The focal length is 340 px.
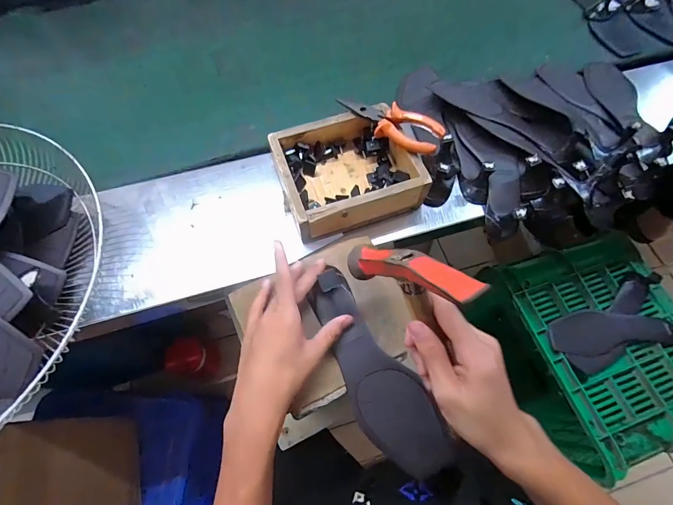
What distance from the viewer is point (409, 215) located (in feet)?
1.62

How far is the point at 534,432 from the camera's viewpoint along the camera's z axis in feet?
0.93

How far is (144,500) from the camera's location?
2.527 ft

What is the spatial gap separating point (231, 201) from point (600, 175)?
50.0cm

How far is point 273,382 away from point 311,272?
0.13 m

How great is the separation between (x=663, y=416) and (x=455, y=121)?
0.61 metres

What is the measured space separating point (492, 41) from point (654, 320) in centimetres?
61.0

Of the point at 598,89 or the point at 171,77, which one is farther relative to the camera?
the point at 171,77

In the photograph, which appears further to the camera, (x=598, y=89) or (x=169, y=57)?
(x=169, y=57)

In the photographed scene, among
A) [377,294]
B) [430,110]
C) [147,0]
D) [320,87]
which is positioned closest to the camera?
[377,294]

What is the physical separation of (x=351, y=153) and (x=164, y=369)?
81.6cm

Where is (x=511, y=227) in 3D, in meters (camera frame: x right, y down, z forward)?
(0.244, -0.035, 0.479)

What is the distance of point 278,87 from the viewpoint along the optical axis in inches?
25.08

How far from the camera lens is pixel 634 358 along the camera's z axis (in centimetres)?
61.7

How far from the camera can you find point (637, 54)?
0.63 meters

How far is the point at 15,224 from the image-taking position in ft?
1.37

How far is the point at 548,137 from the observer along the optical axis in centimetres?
50.9

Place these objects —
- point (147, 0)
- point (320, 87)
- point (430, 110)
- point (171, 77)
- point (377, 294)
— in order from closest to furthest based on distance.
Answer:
point (377, 294) < point (430, 110) < point (320, 87) < point (171, 77) < point (147, 0)

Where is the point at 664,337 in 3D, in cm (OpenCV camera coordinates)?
(60.1, 15.5, 62.8)

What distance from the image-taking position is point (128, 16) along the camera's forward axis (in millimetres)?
760

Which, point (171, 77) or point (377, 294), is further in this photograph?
point (171, 77)

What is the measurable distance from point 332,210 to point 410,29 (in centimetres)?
51.2

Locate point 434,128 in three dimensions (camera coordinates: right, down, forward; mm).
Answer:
(129, -163, 450)
